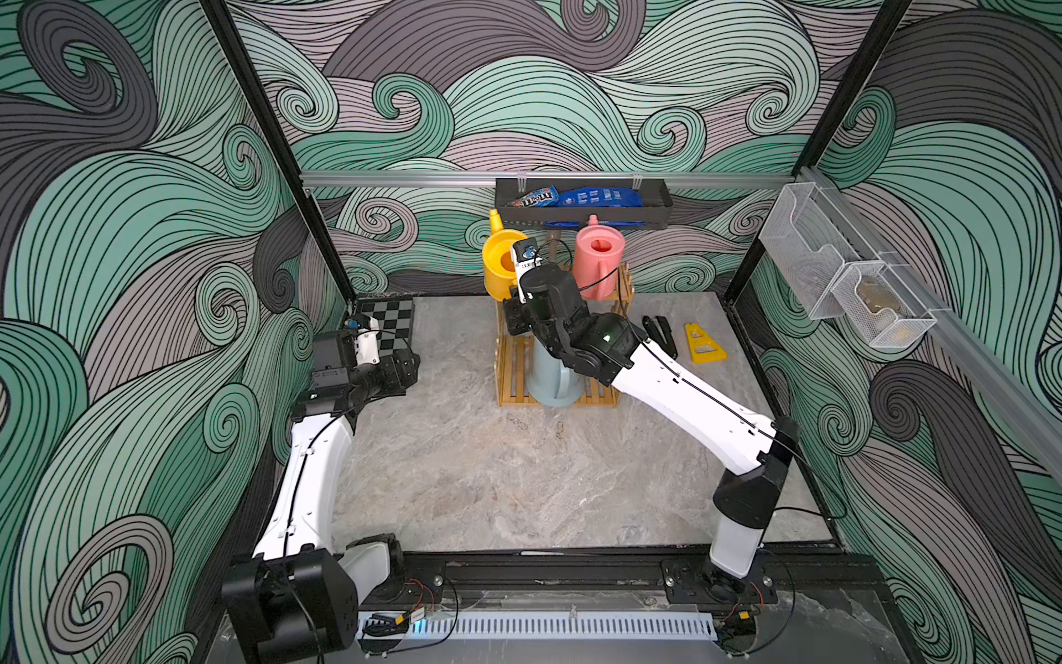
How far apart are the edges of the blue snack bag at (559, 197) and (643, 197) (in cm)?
20.1
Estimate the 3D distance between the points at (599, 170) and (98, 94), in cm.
87.1
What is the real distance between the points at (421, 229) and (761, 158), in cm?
86.6
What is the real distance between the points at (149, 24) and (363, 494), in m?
0.884
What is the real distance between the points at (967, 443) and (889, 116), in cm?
58.1
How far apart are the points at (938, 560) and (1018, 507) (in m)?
0.171
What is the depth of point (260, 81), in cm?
82.2
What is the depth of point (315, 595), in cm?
38.5
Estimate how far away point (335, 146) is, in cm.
92.7
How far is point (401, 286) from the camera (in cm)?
126.1
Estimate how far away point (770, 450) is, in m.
0.440
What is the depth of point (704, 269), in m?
1.212
